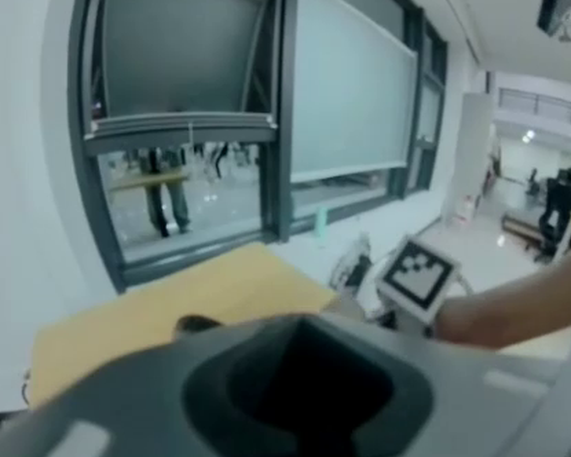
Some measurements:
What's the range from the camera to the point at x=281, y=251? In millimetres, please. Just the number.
1193
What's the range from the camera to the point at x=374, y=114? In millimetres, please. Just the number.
1345
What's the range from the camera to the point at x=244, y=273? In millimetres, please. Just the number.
484
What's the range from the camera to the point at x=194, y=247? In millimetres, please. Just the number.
1116
